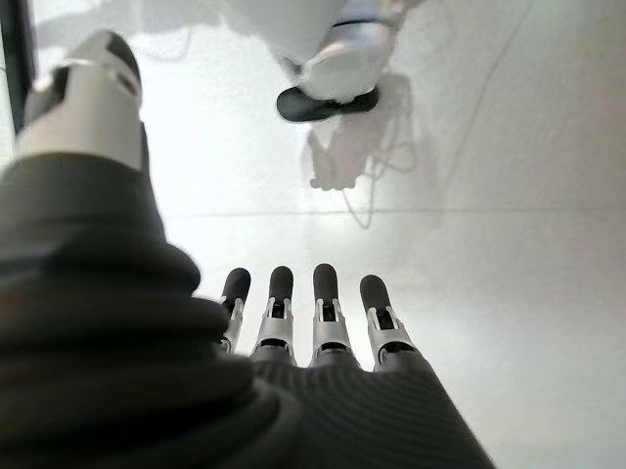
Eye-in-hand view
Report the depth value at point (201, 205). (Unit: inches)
24.0in
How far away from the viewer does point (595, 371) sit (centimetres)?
57.4cm
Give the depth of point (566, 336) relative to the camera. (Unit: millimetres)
575mm
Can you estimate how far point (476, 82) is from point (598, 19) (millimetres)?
215mm
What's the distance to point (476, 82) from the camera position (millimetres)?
555mm
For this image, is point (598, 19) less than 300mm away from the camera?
No
